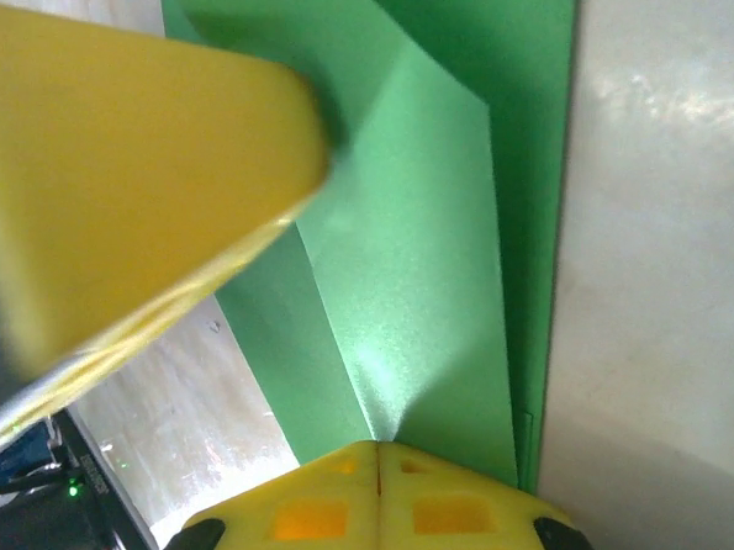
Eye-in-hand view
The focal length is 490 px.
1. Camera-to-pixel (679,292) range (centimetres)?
~5.0 cm.
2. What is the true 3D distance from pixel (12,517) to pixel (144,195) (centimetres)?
~37.4 cm.
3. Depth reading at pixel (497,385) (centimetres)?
~6.9 cm.
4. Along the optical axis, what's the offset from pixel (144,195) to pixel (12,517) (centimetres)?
~26.4 cm.
